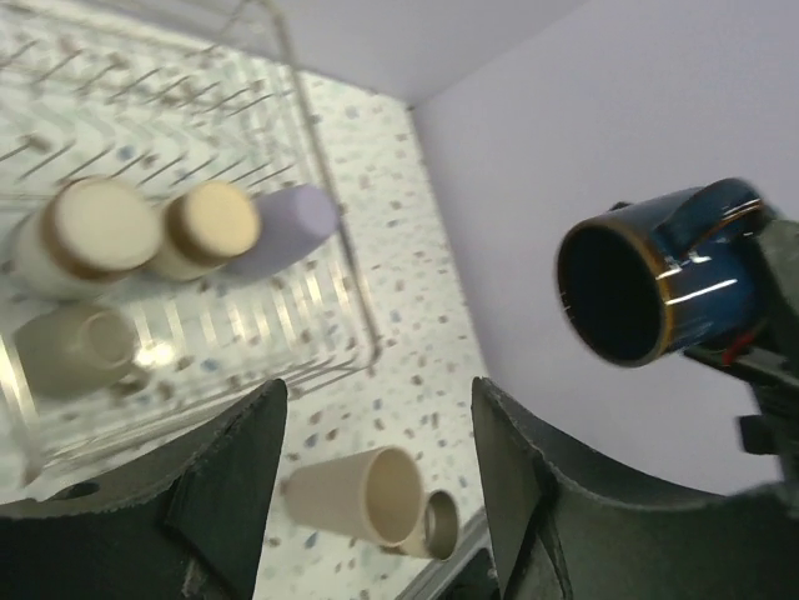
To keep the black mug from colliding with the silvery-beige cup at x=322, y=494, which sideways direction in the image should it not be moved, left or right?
Left.
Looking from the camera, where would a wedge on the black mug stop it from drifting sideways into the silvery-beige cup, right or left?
Left.
